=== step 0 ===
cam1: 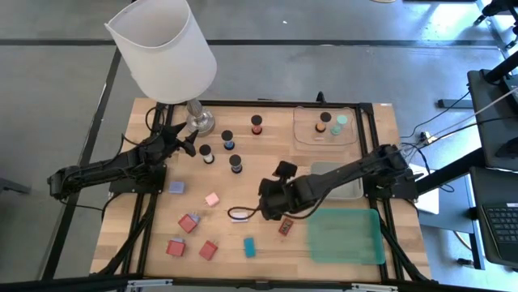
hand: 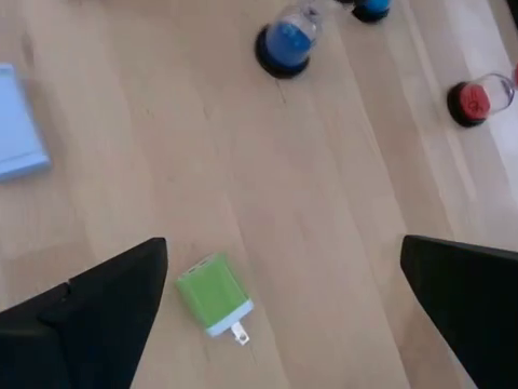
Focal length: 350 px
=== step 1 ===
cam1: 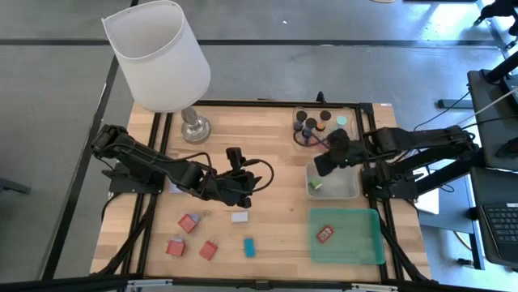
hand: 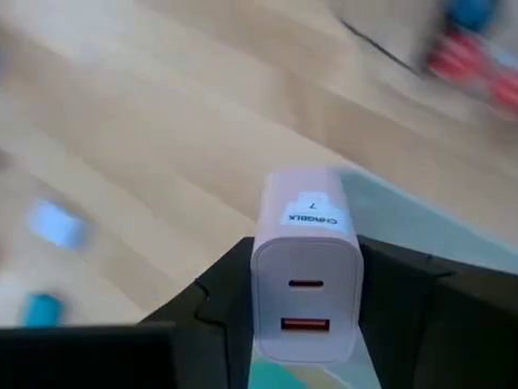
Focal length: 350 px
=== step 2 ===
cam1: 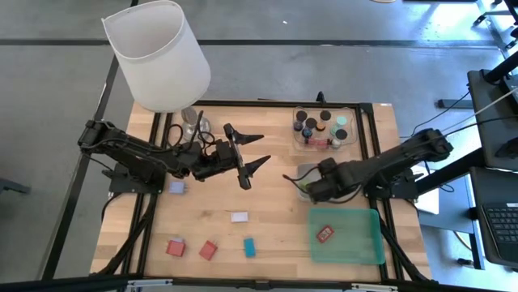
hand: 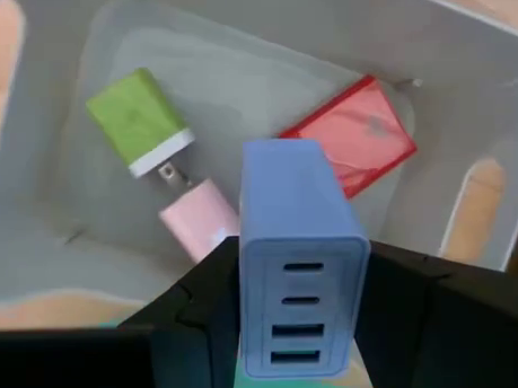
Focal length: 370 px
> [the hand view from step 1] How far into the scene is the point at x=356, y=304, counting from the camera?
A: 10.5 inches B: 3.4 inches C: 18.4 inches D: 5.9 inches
B: 3.4 inches
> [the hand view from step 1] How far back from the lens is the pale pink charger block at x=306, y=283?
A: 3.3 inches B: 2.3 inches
A: 3.3 inches
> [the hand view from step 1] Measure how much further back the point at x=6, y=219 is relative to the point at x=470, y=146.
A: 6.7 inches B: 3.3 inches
A: 6.7 inches
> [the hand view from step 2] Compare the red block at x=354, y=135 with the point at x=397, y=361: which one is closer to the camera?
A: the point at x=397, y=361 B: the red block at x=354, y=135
A: the point at x=397, y=361
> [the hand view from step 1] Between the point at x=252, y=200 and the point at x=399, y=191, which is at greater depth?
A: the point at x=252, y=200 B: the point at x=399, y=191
A: the point at x=252, y=200
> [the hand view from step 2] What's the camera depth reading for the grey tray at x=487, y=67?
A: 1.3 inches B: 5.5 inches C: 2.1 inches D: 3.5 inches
B: 5.5 inches
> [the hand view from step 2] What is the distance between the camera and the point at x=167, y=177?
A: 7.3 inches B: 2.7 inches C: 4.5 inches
A: 7.3 inches
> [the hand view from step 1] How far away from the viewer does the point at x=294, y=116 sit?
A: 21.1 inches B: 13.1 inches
B: 13.1 inches
